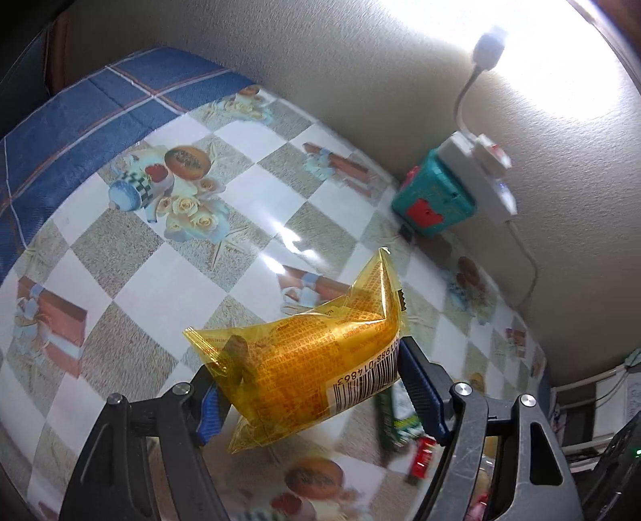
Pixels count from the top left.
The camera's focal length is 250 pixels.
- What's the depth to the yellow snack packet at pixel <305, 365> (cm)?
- 8.4 cm
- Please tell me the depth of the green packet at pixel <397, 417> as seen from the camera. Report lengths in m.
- 0.164 m
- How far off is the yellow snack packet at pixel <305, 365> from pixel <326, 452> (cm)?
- 12.9 cm
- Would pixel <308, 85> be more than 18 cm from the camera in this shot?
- yes
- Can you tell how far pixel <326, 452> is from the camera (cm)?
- 15.0 cm
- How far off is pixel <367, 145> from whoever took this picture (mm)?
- 323 mm
